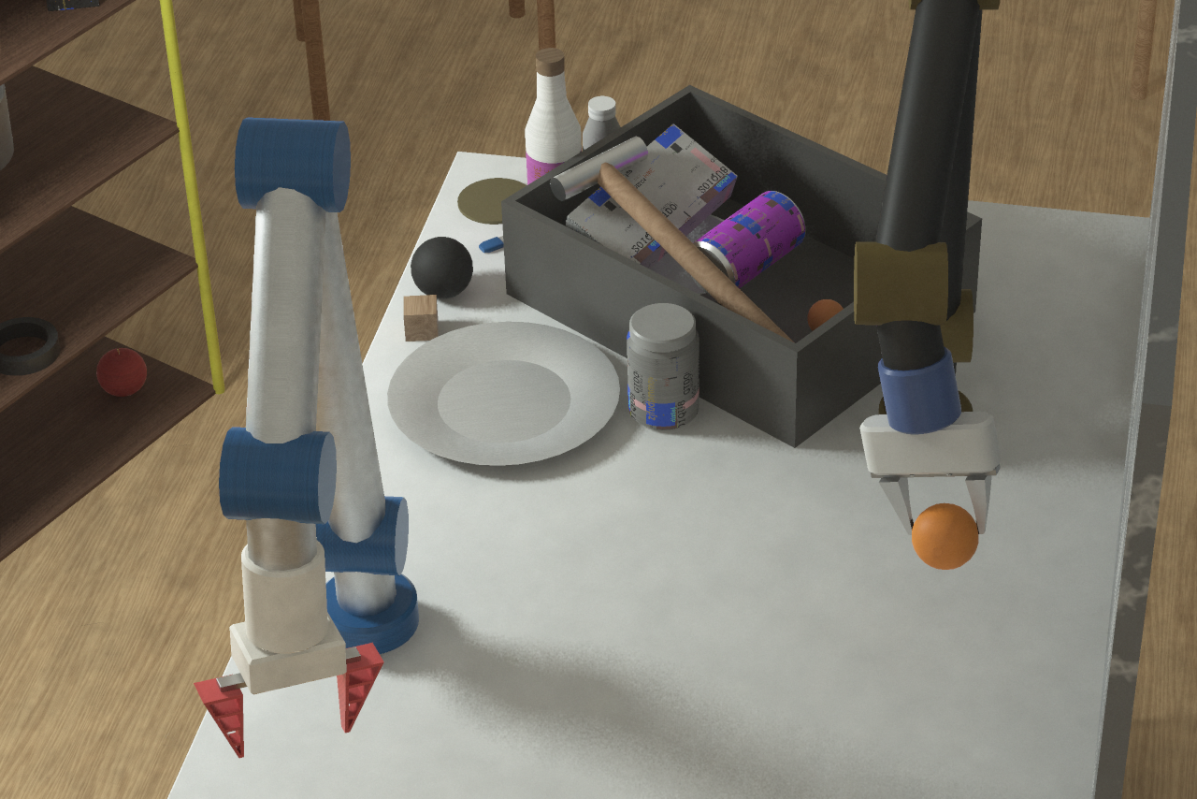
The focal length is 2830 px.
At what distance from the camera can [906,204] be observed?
2414 mm

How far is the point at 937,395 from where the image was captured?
2.438 metres

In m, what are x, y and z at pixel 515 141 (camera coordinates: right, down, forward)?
(-0.138, -0.430, 4.718)

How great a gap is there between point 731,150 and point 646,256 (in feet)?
0.798

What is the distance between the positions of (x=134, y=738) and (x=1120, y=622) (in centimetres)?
189.7

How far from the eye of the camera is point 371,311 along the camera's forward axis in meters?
4.354

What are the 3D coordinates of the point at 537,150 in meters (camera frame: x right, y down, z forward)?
(-0.065, -0.266, 3.020)

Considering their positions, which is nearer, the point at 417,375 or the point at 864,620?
the point at 864,620

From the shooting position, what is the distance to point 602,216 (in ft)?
9.688

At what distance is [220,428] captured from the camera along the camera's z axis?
4136 millimetres

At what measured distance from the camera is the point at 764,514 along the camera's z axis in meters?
2.741

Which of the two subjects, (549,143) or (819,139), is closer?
(549,143)

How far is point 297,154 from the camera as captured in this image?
217.0 centimetres

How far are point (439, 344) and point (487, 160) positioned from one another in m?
0.369

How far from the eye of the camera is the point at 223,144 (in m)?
4.733

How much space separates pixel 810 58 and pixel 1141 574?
2.984m

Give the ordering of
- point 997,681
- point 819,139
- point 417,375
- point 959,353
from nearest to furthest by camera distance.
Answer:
point 997,681 < point 959,353 < point 417,375 < point 819,139
